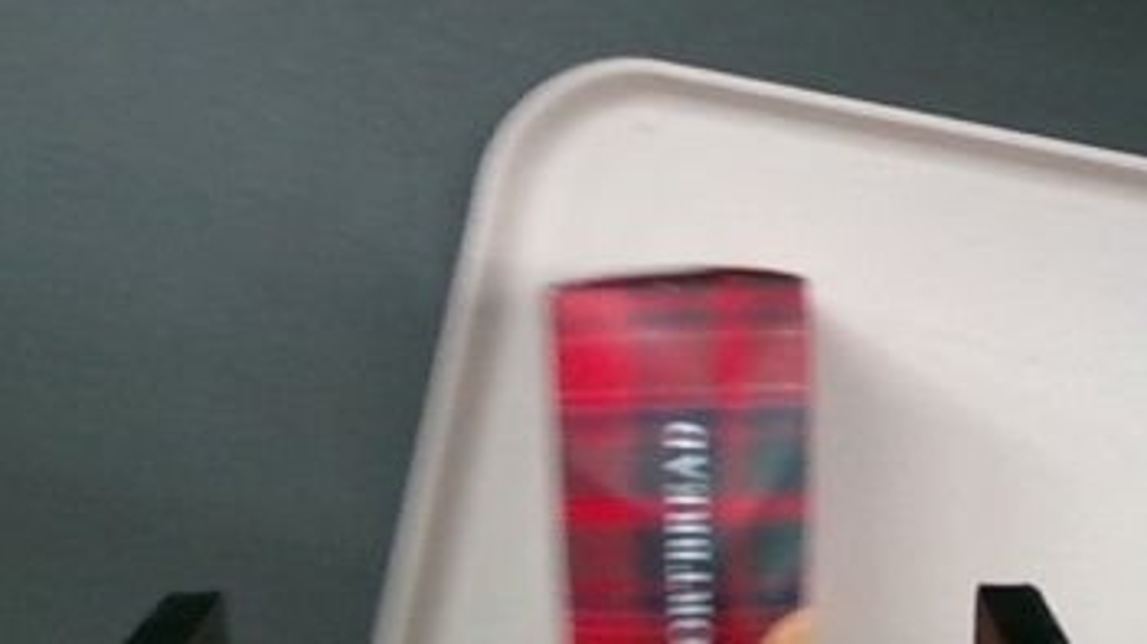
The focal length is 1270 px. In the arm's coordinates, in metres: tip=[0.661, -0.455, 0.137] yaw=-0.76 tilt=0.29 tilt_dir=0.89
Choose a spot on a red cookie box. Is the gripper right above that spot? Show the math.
Red cookie box: pixel (684, 619)
Where the gripper would land: (613, 558)
Error right in the image ~ 0.010 m
Error up in the image ~ -0.009 m
Image right, in the arm's axes = (cos(yaw), sin(yaw)) = (cos(-0.76), sin(-0.76)) = (0.725, -0.689)
Image up, in the arm's axes = (-sin(yaw), cos(yaw)) = (0.689, 0.725)
Move = error right * image right + error up * image up = 0.010 * (0.725, -0.689) + (-0.009) * (0.689, 0.725) = (0.001, -0.013) m
New position = tip + move = (0.661, -0.455) + (0.001, -0.013) = (0.662, -0.468) m
Length of the move = sqrt(0.001**2 + (-0.013)**2) = 0.013 m
Lined up (within 0.02 m)? 0.013 < 0.02, so yes
